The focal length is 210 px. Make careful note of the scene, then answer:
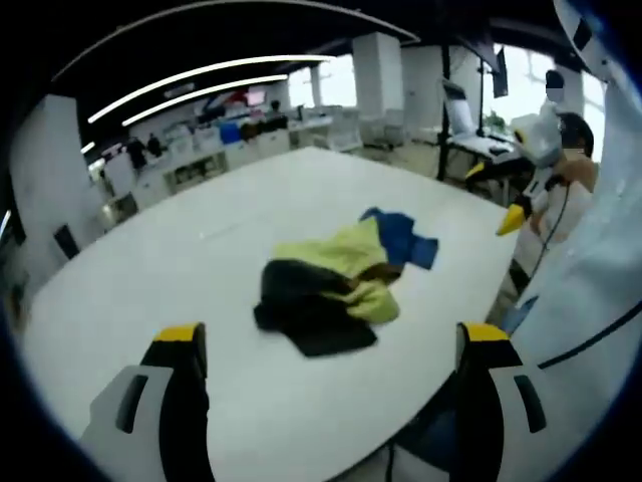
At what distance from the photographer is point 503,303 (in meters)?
0.939

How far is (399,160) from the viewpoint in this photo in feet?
11.370

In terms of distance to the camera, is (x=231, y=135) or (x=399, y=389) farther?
(x=231, y=135)

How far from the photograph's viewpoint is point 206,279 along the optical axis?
14.96 inches

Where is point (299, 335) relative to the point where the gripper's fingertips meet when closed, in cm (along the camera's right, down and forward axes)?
(-3.9, 8.7, 14.6)

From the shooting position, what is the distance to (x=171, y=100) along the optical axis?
430.4 cm

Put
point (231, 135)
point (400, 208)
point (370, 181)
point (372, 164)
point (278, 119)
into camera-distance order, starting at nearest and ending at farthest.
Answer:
point (400, 208) → point (370, 181) → point (372, 164) → point (231, 135) → point (278, 119)

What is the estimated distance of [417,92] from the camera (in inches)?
152.21

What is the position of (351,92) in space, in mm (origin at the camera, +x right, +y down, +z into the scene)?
(620, -4059, 5063)

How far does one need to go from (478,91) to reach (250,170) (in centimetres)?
466.2

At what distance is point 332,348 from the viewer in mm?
248

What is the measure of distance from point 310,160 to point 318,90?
256.57 inches

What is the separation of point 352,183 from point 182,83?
21.029ft

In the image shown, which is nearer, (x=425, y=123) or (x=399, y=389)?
(x=399, y=389)

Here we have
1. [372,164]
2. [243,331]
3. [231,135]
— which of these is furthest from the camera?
[231,135]

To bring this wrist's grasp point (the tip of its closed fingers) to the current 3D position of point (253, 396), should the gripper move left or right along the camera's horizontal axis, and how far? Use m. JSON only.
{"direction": "left", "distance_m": 0.094}

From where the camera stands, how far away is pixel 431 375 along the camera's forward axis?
0.204 m

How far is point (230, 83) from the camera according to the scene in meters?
5.279

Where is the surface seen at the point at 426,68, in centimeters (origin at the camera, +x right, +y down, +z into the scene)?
(218.8, -376.4, 332.4)

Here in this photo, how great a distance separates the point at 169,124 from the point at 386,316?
27.196 ft

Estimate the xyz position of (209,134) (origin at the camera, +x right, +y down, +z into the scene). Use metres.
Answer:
(-1.364, -1.152, 1.934)

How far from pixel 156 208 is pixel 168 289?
676 mm

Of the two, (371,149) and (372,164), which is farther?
(371,149)

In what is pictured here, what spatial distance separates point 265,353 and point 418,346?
0.209m

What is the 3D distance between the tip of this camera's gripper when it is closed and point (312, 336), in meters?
0.167

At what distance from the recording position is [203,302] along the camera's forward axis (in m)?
0.330

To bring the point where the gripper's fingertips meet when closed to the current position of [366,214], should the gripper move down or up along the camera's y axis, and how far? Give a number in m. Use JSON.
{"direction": "up", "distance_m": 0.102}
